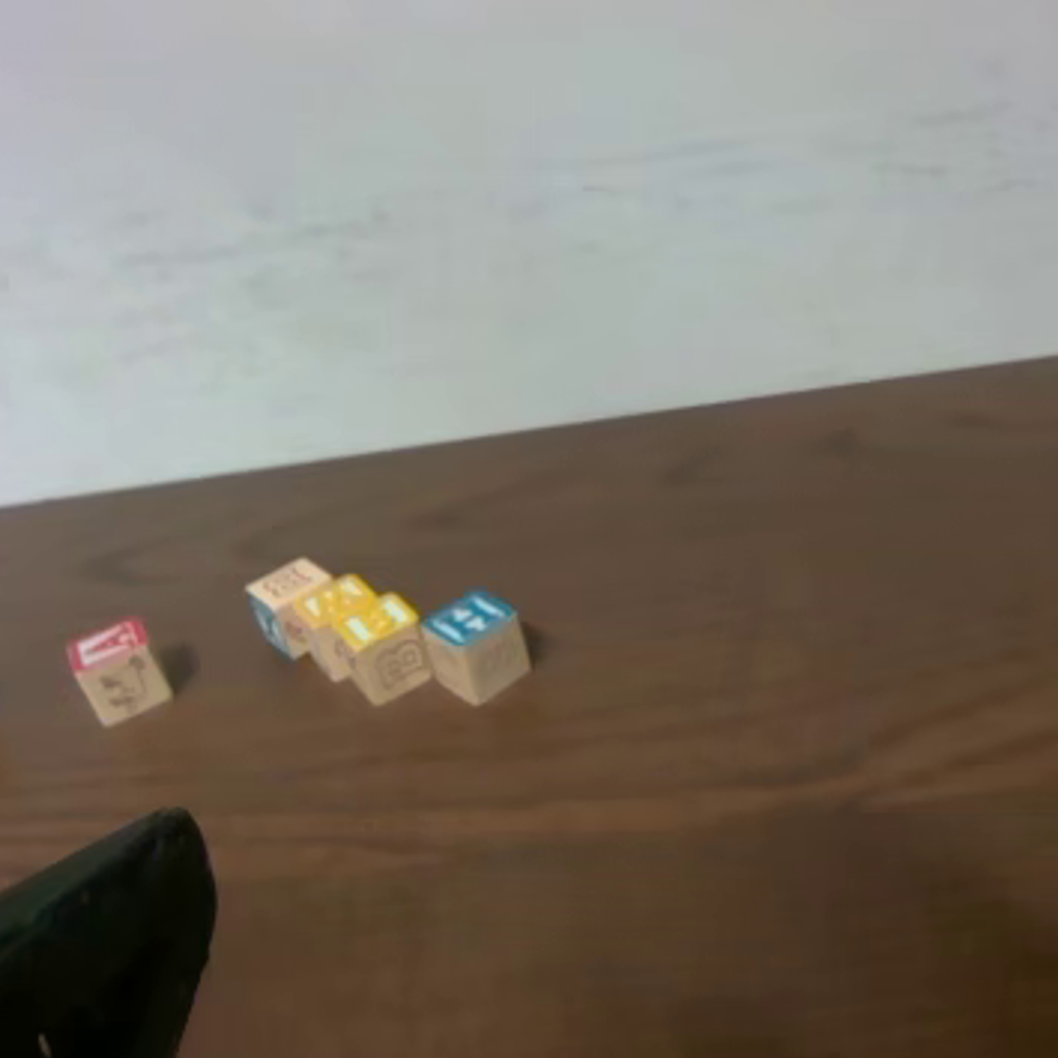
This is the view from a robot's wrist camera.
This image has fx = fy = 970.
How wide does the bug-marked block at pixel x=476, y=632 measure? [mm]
Approximately 39 mm.
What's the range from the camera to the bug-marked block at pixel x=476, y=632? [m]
Close to 0.382 m.
